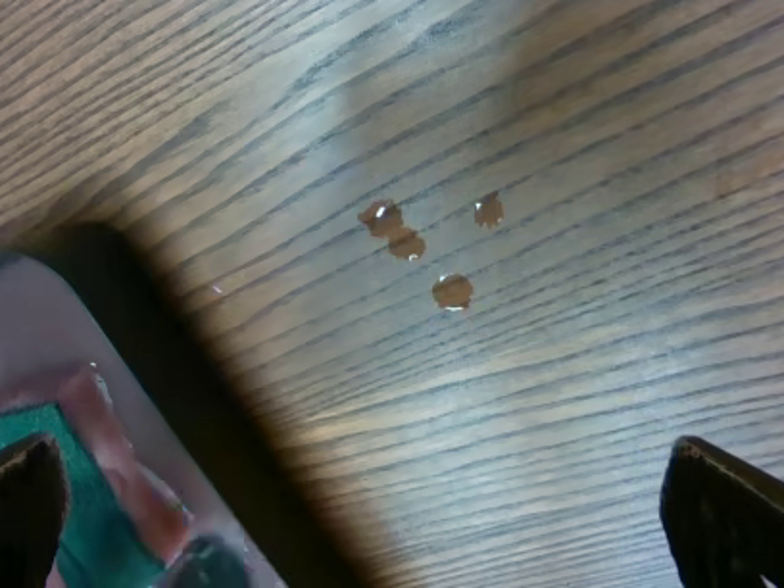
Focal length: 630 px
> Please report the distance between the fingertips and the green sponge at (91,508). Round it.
It's 20 centimetres.
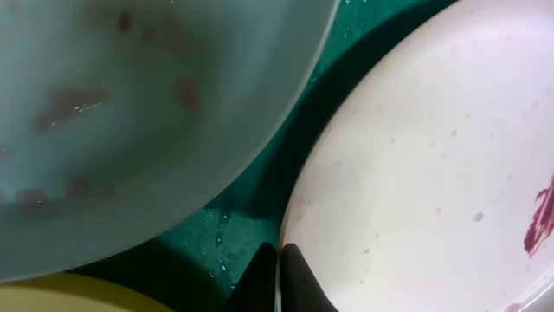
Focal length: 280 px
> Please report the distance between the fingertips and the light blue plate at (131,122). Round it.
It's 6 centimetres.
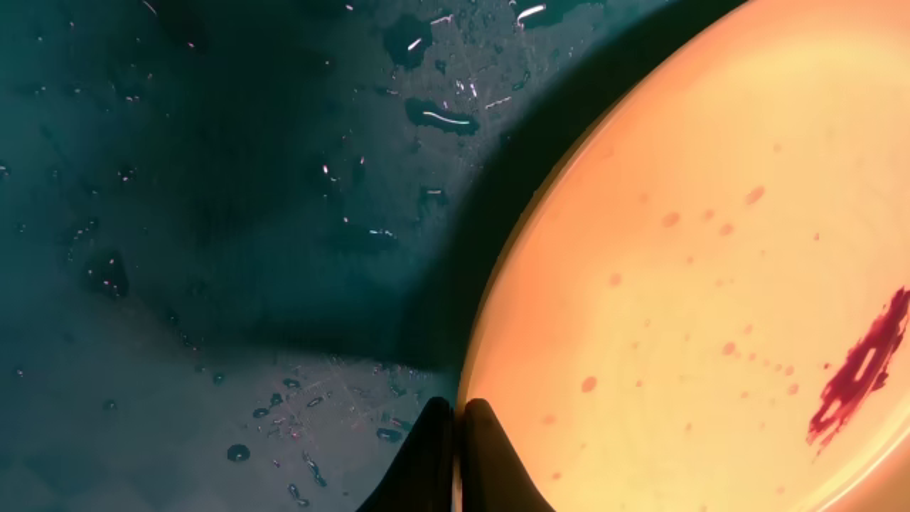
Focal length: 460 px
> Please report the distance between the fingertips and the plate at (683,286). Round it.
It's 6 centimetres.
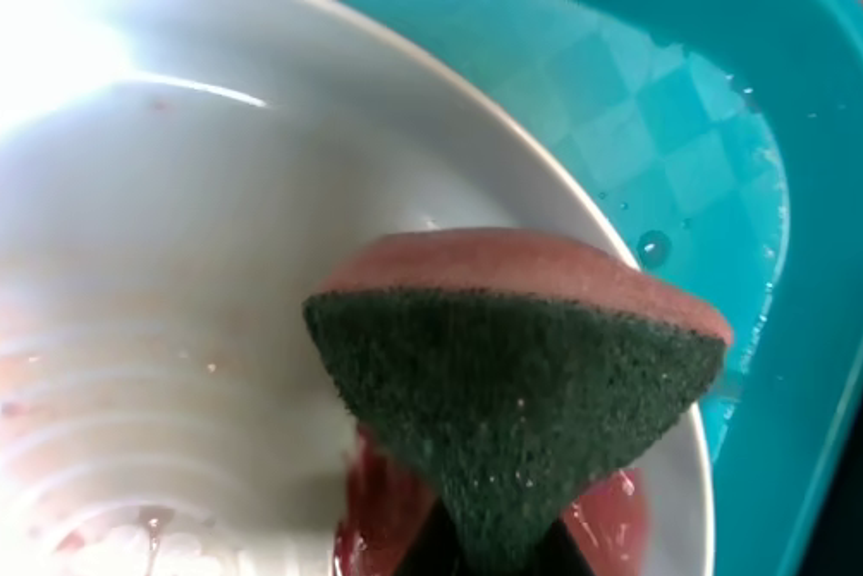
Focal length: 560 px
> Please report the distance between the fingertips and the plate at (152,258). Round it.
It's 7 centimetres.
